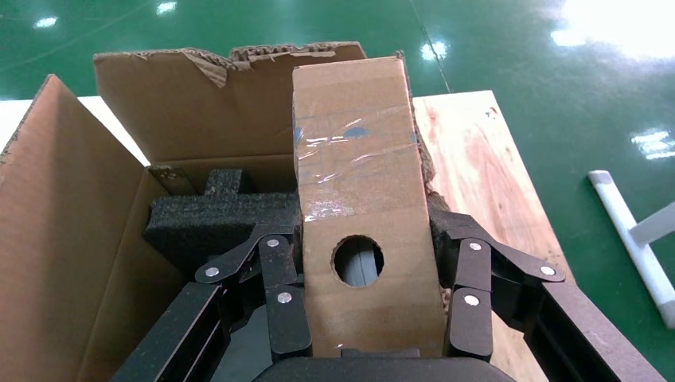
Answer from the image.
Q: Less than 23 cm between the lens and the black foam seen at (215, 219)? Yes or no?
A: No.
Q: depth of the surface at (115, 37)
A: The photo places the surface at (115, 37) at a depth of 162.1 cm.
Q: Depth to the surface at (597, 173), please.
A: The camera is separated from the surface at (597, 173) by 114.1 cm.
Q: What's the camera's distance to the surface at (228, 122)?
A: The surface at (228, 122) is at a depth of 35.6 cm.
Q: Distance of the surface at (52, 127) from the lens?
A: The depth of the surface at (52, 127) is 27.5 cm.
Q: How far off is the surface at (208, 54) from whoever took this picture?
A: The surface at (208, 54) lies at roughly 29.1 cm from the camera.
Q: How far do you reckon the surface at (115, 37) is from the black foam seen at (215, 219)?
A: The direct distance between the surface at (115, 37) and the black foam seen at (215, 219) works out to 173.6 cm.
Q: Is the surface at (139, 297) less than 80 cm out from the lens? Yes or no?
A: Yes.
